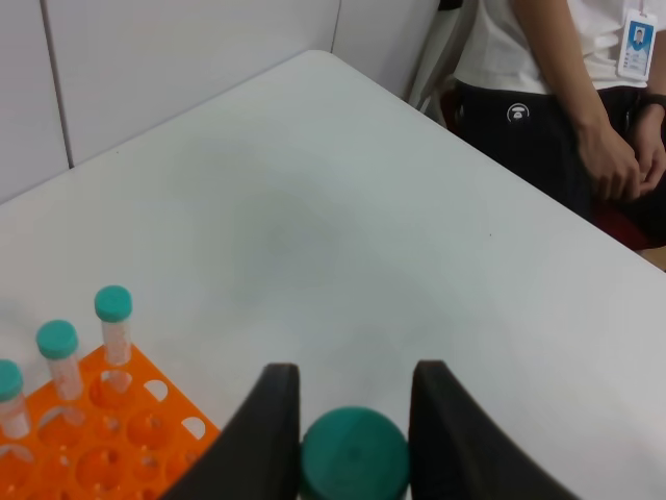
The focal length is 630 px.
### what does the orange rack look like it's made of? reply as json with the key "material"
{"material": "plastic"}

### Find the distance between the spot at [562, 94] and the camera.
About 96.8 cm

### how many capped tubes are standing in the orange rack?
three tubes

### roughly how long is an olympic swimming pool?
50 metres

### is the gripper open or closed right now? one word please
closed

